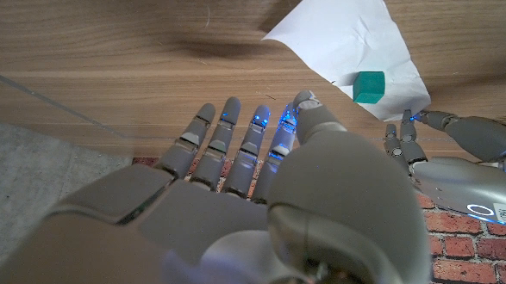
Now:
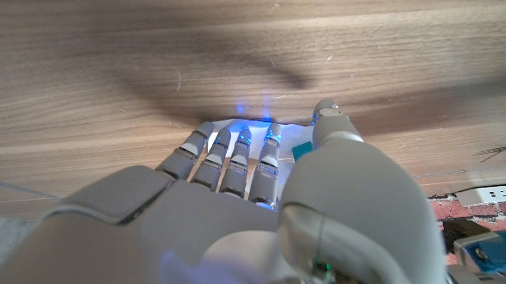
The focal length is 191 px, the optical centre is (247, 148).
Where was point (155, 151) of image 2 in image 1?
[183, 86]
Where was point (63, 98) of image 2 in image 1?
[113, 28]
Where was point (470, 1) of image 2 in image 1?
out of view
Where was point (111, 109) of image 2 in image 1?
[150, 42]
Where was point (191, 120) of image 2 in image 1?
[217, 57]
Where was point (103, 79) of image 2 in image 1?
[146, 12]
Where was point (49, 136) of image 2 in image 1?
[99, 64]
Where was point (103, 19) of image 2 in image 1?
out of view
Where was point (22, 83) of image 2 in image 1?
[84, 13]
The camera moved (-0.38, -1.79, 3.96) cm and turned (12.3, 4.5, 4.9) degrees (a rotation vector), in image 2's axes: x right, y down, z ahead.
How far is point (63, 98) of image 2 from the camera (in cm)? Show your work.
Match in image 1: (113, 28)
Lens distortion: small, but non-square pixels can throw off triangulation
Depth ~ 15.7 cm
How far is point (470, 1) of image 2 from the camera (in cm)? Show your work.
Match in image 1: out of view, so can't triangulate
Depth ~ 11.1 cm
